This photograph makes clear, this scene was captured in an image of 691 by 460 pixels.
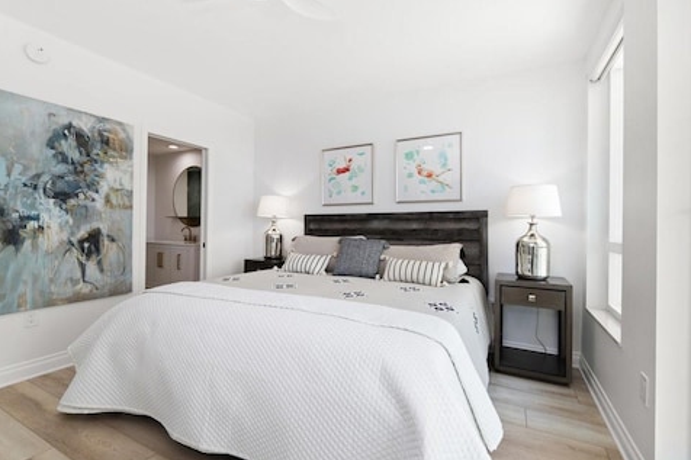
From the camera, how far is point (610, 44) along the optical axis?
2.07 m

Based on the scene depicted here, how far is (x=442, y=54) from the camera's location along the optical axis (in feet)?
8.60

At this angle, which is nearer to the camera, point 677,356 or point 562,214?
point 677,356

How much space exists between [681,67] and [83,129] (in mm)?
3662

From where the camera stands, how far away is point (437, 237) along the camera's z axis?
9.99 feet

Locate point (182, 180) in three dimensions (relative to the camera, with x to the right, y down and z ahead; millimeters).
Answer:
(-2495, -761, 5065)

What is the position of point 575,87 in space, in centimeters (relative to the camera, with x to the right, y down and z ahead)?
(187, -116, 269)

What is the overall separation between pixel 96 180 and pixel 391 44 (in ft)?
8.55

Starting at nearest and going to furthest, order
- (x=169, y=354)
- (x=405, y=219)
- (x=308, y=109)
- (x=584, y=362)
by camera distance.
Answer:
(x=169, y=354) → (x=584, y=362) → (x=405, y=219) → (x=308, y=109)

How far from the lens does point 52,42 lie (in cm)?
246

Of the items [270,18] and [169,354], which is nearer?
[169,354]

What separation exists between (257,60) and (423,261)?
2131mm

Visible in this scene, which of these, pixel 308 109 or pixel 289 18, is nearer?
pixel 289 18

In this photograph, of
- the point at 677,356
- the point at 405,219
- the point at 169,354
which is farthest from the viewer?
the point at 405,219

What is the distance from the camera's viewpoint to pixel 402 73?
2953mm

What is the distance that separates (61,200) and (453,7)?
3102mm

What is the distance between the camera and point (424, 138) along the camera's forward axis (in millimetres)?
3226

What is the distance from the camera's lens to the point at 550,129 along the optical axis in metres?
2.77

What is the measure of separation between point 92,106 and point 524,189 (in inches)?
138

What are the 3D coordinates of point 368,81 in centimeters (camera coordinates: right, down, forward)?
(21, -141, 315)

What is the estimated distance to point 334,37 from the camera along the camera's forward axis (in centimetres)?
239

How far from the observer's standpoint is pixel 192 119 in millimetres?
3507

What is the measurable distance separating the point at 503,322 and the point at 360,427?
2.09m
